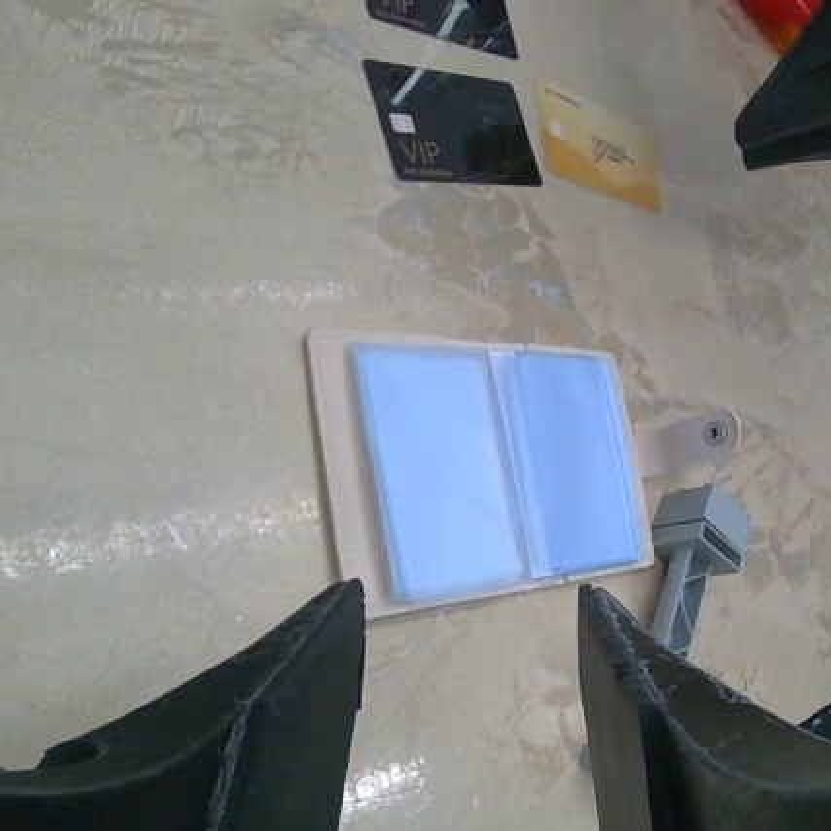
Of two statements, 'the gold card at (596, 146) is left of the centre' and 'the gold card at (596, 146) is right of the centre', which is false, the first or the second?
The first.
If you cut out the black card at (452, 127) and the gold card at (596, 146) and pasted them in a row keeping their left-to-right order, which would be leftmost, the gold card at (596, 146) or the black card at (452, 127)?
The black card.
